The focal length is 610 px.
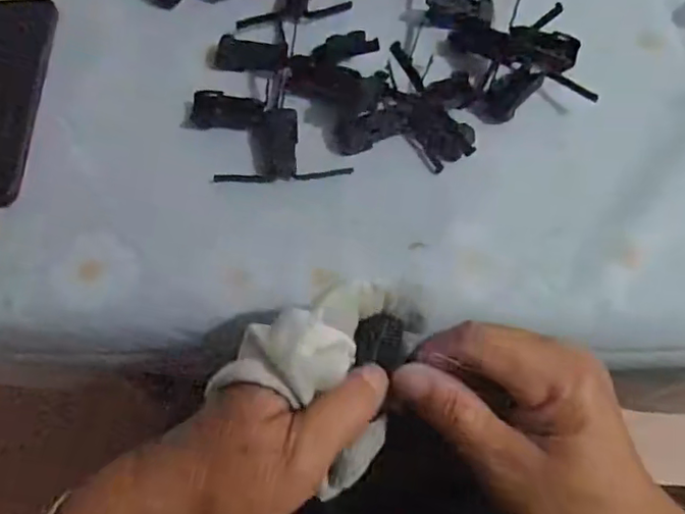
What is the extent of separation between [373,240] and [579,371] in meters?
0.147

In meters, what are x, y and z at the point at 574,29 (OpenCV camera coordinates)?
(0.163, -0.162, 0.435)

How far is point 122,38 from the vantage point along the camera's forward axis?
1.340ft

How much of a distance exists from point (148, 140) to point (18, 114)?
0.297ft

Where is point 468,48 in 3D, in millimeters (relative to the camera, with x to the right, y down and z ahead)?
(84, -140, 408)

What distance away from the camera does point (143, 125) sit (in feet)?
1.243

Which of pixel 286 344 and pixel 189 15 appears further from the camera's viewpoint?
pixel 189 15

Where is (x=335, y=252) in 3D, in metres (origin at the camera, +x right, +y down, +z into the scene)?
(-0.005, -0.003, 0.358)

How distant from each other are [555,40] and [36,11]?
1.190 ft

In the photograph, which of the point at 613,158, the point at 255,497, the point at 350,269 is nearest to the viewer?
the point at 255,497

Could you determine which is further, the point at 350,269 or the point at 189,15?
the point at 189,15

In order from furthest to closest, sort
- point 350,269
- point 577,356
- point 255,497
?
point 350,269, point 577,356, point 255,497

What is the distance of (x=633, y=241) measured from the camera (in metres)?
0.360

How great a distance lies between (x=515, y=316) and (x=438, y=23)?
21.9 cm

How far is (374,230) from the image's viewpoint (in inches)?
14.27

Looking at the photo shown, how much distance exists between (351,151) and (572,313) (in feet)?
0.522

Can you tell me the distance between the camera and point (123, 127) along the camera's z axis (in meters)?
0.376

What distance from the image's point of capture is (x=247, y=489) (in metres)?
0.226

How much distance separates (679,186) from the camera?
374 mm

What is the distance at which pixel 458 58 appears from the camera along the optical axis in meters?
0.403

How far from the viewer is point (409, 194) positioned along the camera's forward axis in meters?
0.371

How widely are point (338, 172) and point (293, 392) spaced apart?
0.181m

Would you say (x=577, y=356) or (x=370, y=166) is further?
(x=370, y=166)
